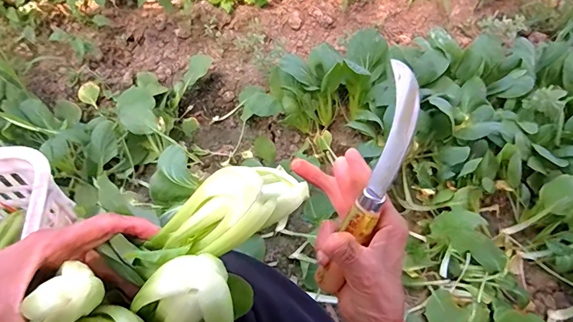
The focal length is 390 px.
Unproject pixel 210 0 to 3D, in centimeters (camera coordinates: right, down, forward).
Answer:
(-20.5, -43.2, 104.9)

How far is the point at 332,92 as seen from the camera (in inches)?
36.29

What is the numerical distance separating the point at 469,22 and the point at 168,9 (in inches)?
33.53

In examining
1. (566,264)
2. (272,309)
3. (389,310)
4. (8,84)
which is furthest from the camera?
(8,84)

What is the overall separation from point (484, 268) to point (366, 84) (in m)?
0.459

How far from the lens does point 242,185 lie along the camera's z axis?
0.719 feet

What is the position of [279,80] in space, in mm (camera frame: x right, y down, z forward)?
(-17, -202, 976)

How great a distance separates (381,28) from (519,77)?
39.3 centimetres

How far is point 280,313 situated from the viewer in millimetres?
522

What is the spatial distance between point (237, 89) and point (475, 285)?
701mm

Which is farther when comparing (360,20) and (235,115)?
(360,20)

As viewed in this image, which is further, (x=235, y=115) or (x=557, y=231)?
(x=235, y=115)

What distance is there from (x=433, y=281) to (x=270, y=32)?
0.754m

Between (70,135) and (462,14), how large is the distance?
107.5 centimetres

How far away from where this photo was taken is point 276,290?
1.707 ft

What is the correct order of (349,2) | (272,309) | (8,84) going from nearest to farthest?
1. (272,309)
2. (8,84)
3. (349,2)

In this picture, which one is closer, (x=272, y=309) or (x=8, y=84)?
(x=272, y=309)

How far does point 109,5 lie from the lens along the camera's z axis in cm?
102.8

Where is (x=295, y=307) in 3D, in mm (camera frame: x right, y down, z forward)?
(12, 196, 524)

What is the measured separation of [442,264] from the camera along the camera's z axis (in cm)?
79.2

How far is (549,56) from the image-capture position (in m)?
0.934

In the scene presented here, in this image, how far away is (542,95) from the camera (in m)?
0.841

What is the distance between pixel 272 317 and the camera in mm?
520
